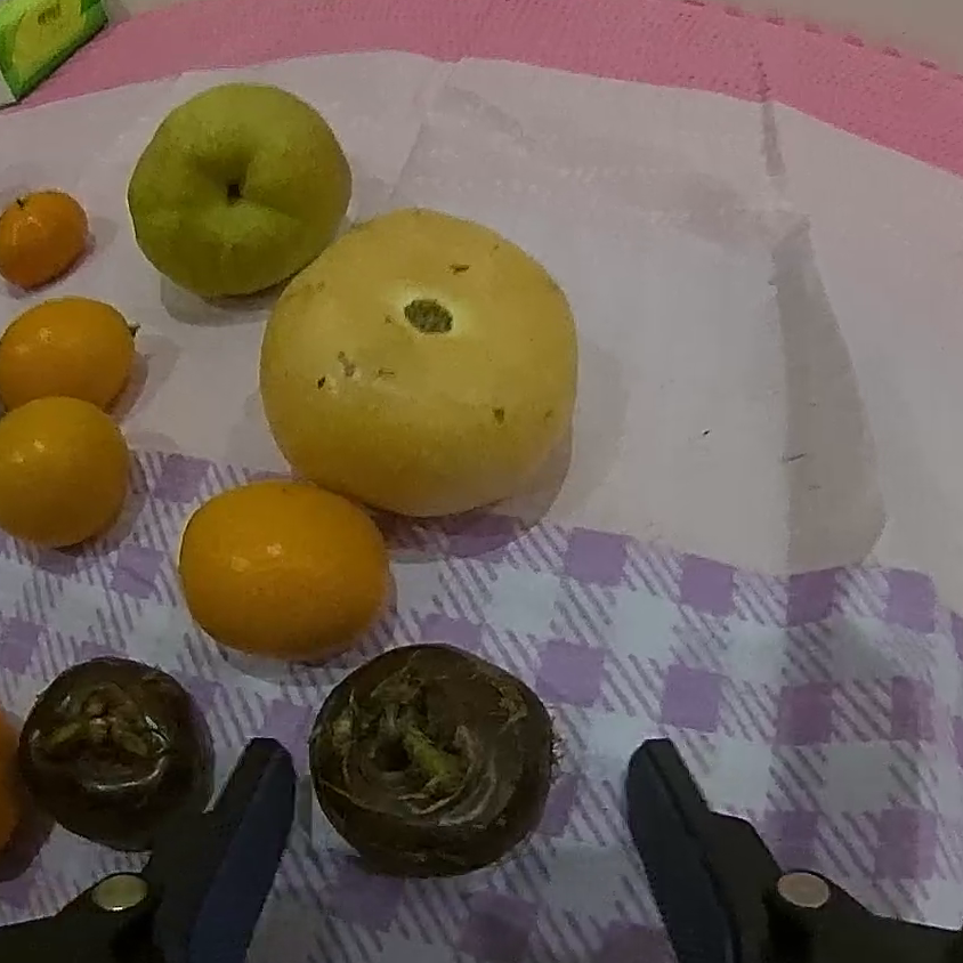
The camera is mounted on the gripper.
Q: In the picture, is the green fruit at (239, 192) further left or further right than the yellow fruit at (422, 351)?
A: left
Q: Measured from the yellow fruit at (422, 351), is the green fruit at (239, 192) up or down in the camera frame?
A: up
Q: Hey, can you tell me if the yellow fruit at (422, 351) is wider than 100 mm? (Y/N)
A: N
